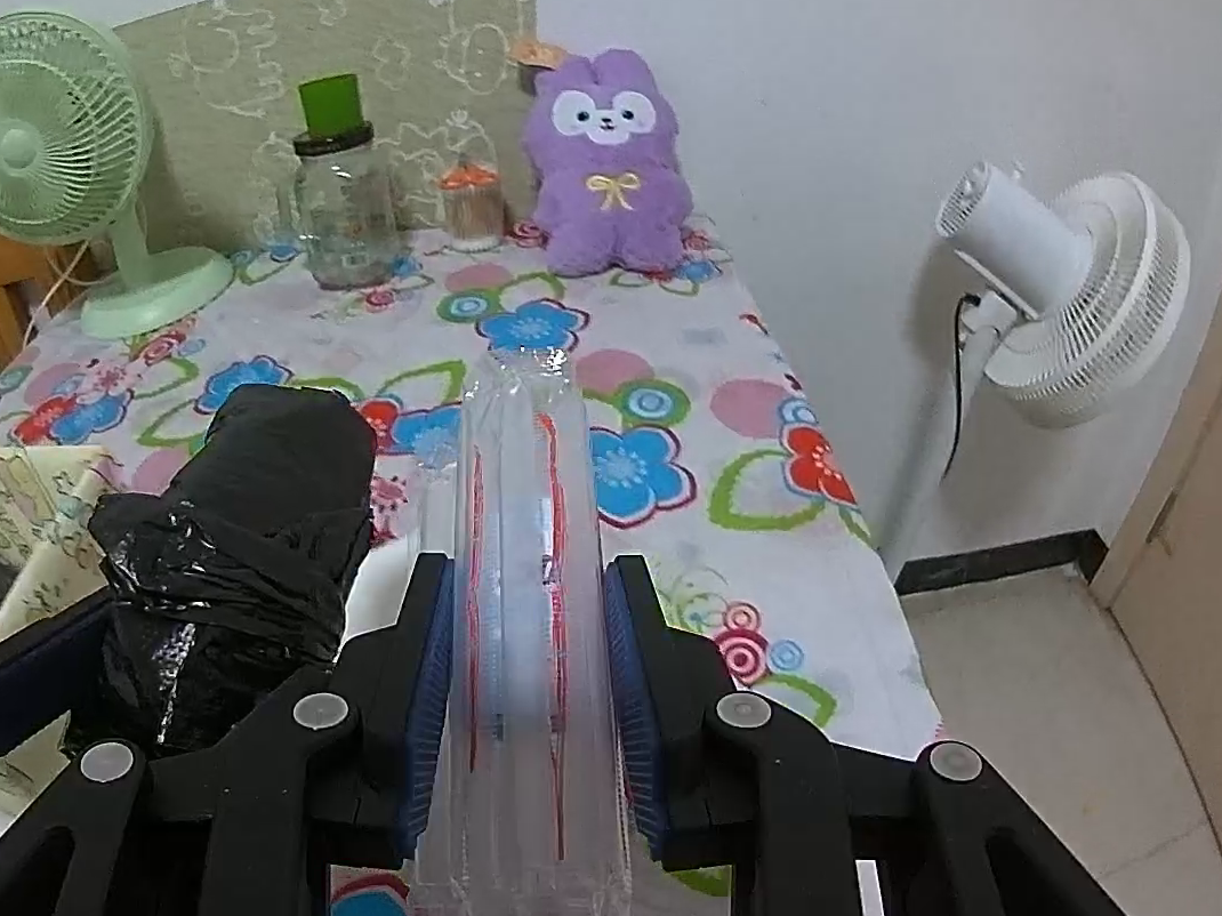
<question>To bring the white floor fan to the purple plush toy, should the robot move it toward the left or the right side of the image? Answer in JSON.</question>
<answer>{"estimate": "left"}</answer>
<question>In this gripper camera view, is the purple plush toy narrow enough to fit between fingers that open to 27 cm? Answer in JSON.</question>
<answer>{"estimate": true}</answer>
<question>In the wrist camera image, which vertical direction is the white floor fan from the purple plush toy? Reply with down or up. Answer in JSON.</question>
<answer>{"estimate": "down"}</answer>
